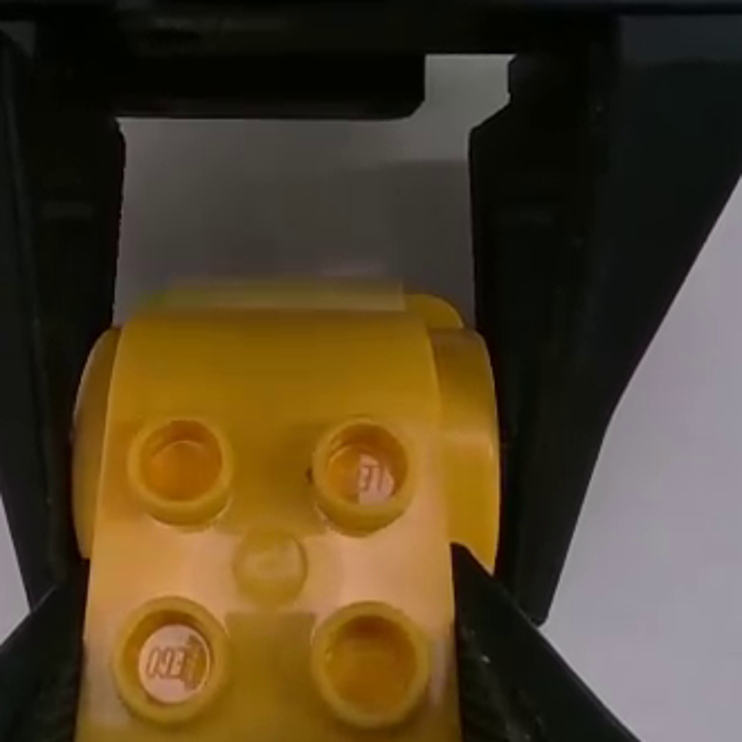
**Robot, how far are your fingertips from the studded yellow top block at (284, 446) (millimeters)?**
Approximately 25 millimeters

